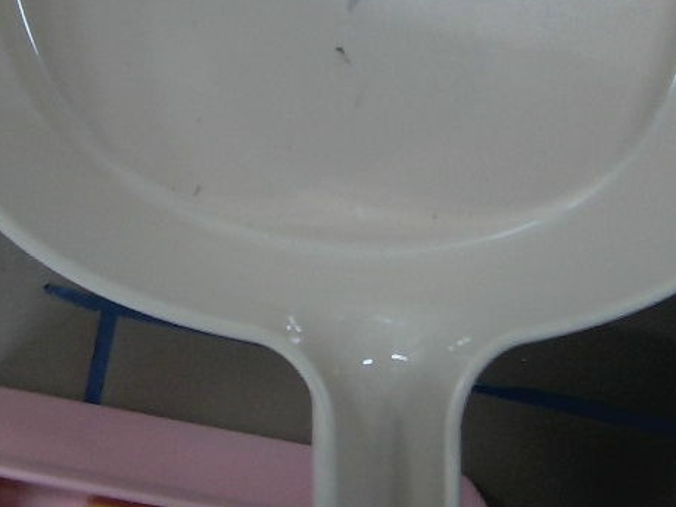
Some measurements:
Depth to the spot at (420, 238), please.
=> Approximately 181 mm.
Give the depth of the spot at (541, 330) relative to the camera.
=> Approximately 146 mm.
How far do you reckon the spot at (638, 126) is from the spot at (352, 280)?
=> Approximately 89 mm.
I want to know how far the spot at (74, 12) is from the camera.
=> Approximately 182 mm.
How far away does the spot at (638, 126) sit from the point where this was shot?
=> Approximately 184 mm.
